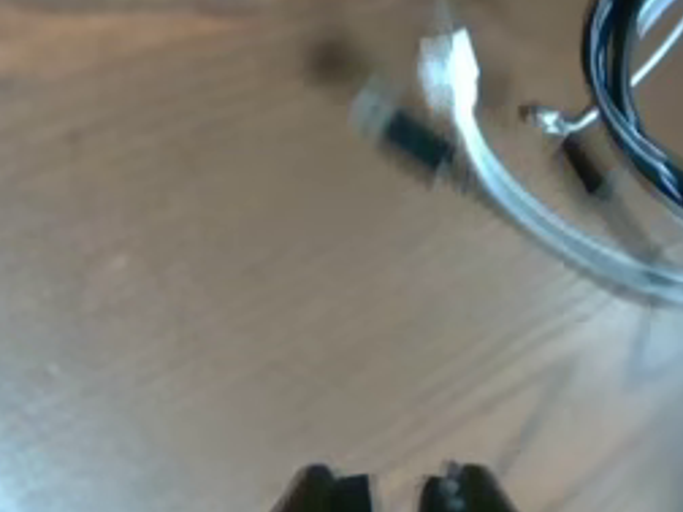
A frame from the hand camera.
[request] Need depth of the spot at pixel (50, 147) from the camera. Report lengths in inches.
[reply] That's 9.0 inches.
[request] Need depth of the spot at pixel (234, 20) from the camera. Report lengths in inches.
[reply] That's 10.2 inches.
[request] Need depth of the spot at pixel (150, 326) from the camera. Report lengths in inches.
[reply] That's 10.0 inches.
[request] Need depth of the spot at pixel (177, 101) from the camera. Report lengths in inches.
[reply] That's 9.8 inches.
